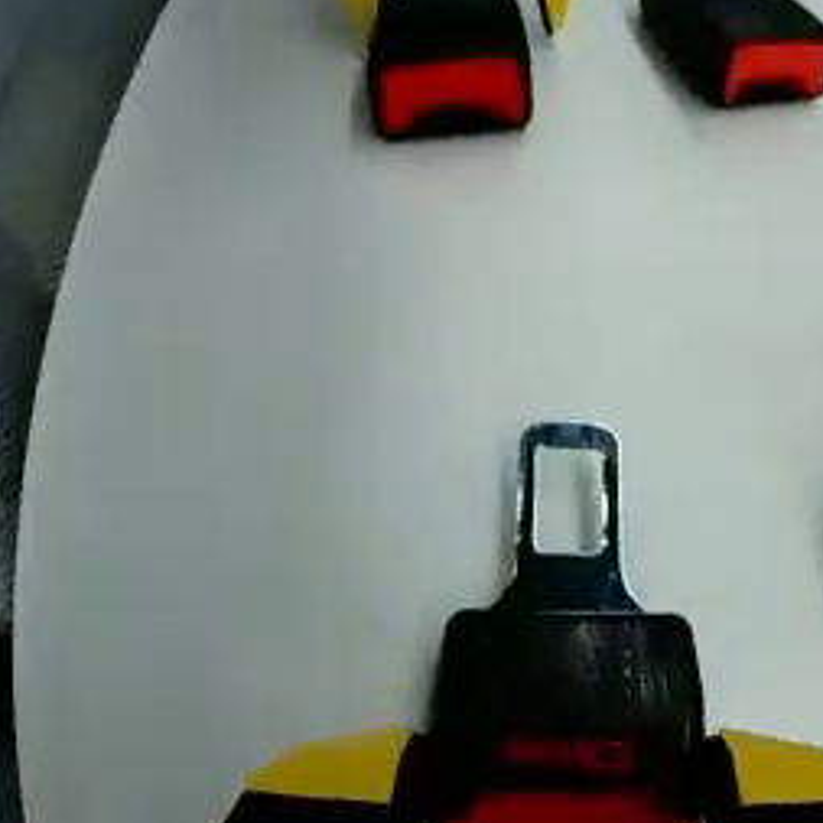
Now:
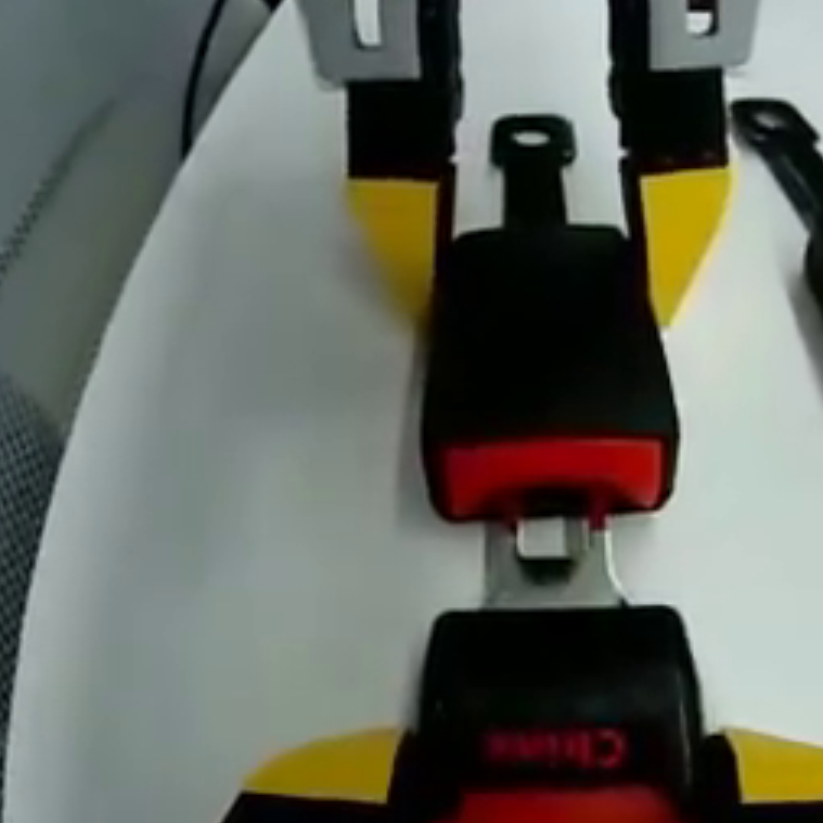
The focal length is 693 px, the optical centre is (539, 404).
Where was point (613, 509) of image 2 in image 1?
[495, 128]
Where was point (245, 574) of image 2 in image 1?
[245, 194]
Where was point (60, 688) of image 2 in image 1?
[91, 301]
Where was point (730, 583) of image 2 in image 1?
[590, 163]
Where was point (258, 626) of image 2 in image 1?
[256, 219]
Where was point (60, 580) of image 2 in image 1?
[93, 236]
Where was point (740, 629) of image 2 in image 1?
[599, 187]
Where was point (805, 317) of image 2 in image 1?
[641, 35]
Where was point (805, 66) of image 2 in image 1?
out of view
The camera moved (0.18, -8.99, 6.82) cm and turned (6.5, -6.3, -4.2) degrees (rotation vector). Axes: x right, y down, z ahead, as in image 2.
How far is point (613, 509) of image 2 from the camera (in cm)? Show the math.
Same point in image 1: (495, 128)
Lens distortion: too large to triangulate
Depth by eye: about 14.9 cm
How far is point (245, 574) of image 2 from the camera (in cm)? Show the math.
Same point in image 1: (245, 194)
Lens distortion: too large to triangulate
Depth by eye: about 14.9 cm
